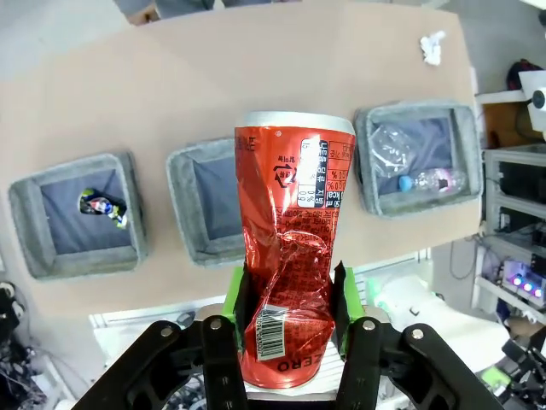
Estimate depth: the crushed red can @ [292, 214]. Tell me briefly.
11.3 cm from the camera.

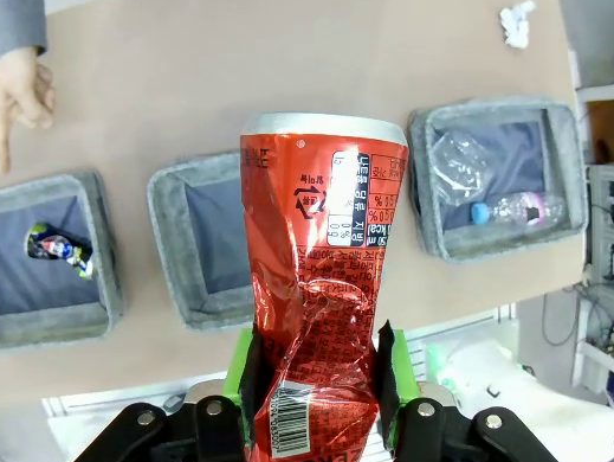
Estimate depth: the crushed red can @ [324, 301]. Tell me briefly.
11.9 cm from the camera.

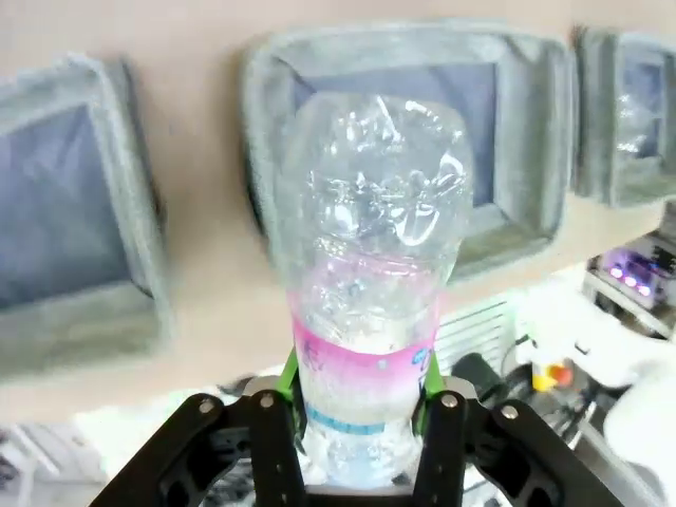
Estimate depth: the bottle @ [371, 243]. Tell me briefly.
8.9 cm from the camera.

